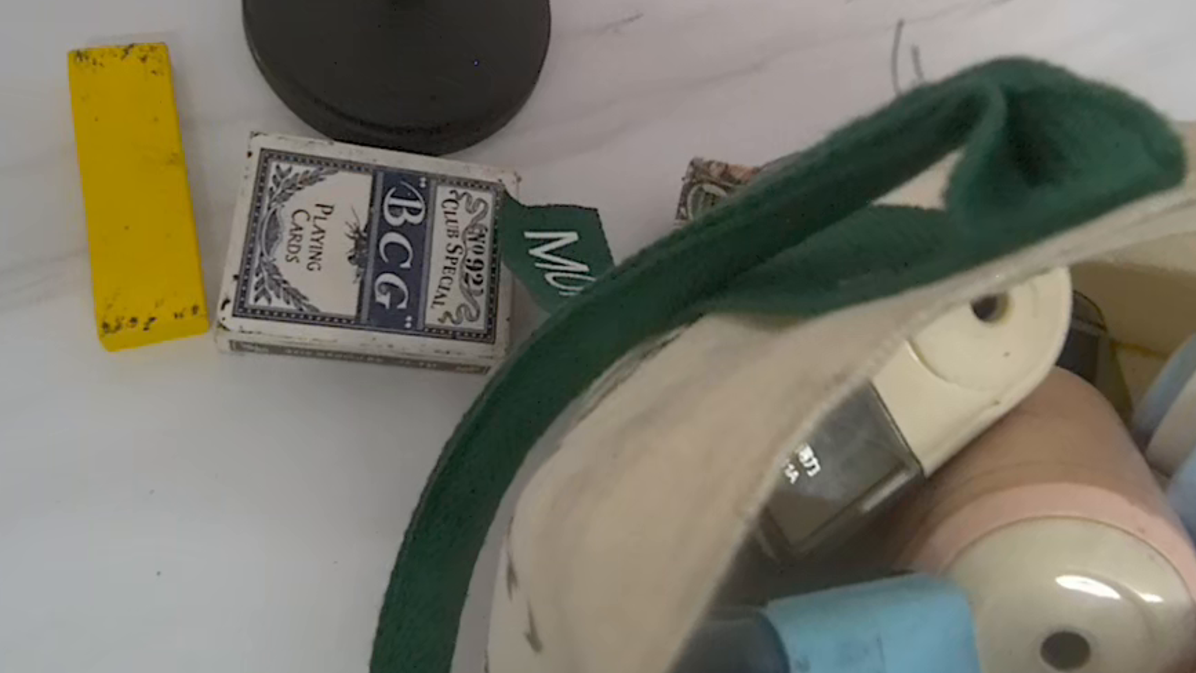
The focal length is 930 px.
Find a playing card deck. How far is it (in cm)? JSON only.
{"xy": [364, 254], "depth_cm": 29.3}
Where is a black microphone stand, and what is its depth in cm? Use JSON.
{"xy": [396, 3], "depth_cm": 32.7}
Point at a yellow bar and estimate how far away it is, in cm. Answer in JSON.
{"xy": [140, 197], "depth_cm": 28.6}
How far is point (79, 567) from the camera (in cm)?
25.6
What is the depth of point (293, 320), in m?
0.280
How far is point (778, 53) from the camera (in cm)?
39.1
